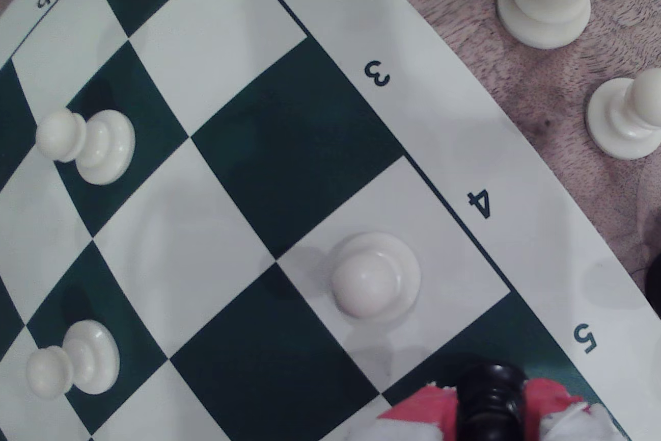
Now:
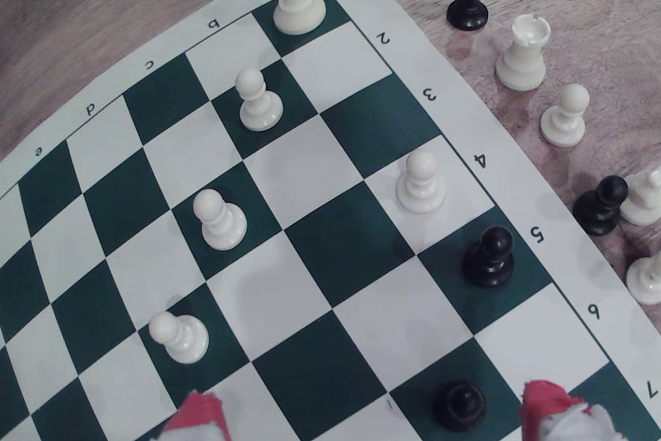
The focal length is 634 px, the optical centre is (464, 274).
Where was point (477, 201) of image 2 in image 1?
[478, 285]
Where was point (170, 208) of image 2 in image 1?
[25, 324]
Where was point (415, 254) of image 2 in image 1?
[379, 393]
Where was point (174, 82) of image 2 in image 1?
[1, 110]
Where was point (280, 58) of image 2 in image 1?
[127, 40]
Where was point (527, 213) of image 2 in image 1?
[568, 301]
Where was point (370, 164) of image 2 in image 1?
[285, 230]
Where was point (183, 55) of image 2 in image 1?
[9, 63]
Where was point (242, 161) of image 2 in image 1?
[92, 240]
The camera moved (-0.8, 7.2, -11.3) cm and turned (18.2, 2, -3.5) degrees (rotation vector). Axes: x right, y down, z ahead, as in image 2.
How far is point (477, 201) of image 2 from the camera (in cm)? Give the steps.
Match in image 1: (478, 285)
Lens distortion: small
With the camera's turn undone = (478, 285) rotated by (-18.2, -2, 3.5) degrees = (449, 495)
Shift in y = 495 − 201 = 294 px
Pixels from centre = 495 − 274 = 221 px
Depth = (focal length × move down − pixels from centre × move ahead) / shift = (634 × 7.2 − 221 × (-11.3)) / 294 = (4564.8 − (-2497.3)) / 294 = 7062.1 / 294 = 24.0 cm
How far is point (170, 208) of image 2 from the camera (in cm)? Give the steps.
Match in image 1: (25, 324)
Lens distortion: too large to triangulate
Estimated depth ≈ 22.9 cm
